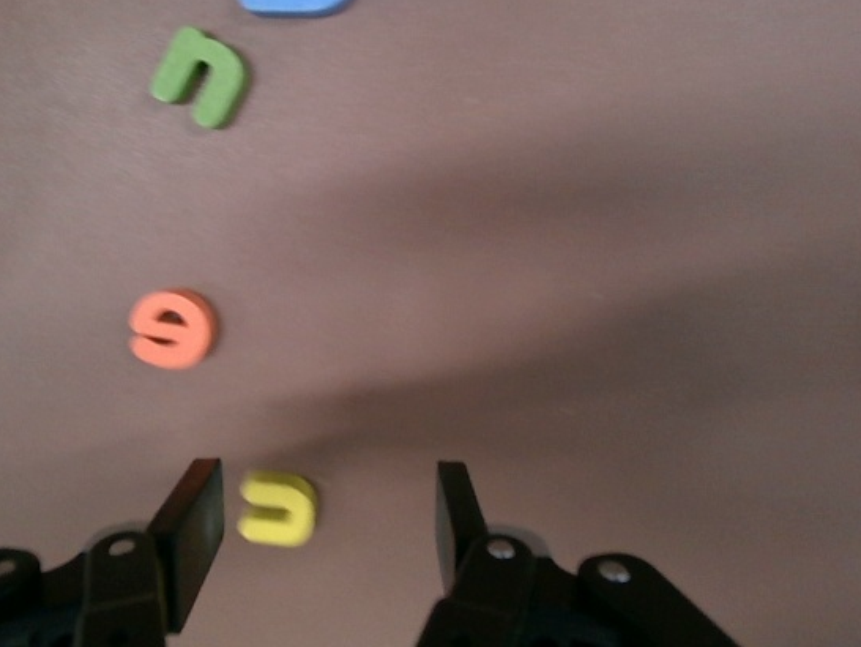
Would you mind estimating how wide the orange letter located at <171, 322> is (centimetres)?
3 cm.

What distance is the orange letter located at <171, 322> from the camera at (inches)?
8 in.

